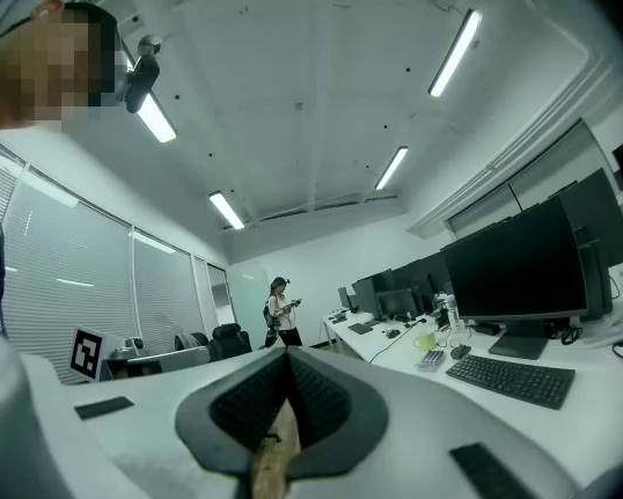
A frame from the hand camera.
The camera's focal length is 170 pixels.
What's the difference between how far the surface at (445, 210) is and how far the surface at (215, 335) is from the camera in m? The gap is 1.52 m.
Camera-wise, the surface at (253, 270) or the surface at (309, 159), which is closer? The surface at (309, 159) is nearer the lens.
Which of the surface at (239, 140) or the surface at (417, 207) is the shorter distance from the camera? The surface at (239, 140) is in front.
